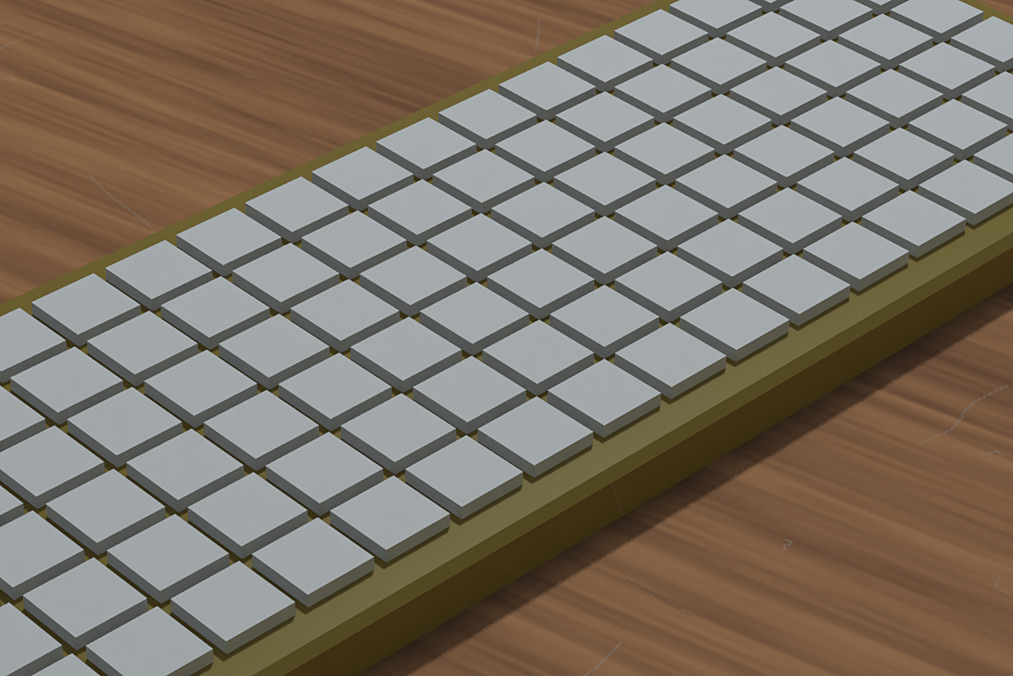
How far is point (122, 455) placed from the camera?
575 millimetres

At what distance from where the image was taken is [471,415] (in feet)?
1.922

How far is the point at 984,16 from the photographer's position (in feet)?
2.386

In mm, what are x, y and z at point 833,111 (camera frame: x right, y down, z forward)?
(75, -52, 683)

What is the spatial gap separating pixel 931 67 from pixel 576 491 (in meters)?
0.181

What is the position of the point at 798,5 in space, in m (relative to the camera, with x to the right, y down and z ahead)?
(0.071, -0.081, 0.725)

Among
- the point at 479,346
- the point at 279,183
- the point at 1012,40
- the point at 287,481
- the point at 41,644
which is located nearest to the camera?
the point at 41,644

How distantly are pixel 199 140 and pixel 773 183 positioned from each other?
140 mm

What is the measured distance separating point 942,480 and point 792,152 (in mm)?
102

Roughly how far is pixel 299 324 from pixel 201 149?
0.098 metres

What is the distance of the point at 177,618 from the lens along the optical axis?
0.539m

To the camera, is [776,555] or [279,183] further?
[279,183]

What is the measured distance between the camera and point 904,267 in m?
0.636

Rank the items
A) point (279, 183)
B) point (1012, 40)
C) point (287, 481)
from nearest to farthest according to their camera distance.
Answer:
point (287, 481), point (279, 183), point (1012, 40)

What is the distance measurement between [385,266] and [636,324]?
57 mm

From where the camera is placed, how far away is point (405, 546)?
1.820 feet

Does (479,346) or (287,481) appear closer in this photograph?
(287,481)

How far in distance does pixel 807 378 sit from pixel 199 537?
0.443ft

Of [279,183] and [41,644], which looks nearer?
[41,644]

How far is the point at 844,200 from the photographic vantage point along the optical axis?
652 mm

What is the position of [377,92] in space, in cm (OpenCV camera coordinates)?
(-3.1, -6.0, 72.3)

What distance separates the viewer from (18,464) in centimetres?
57.1

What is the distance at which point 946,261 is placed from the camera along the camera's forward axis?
2.092ft
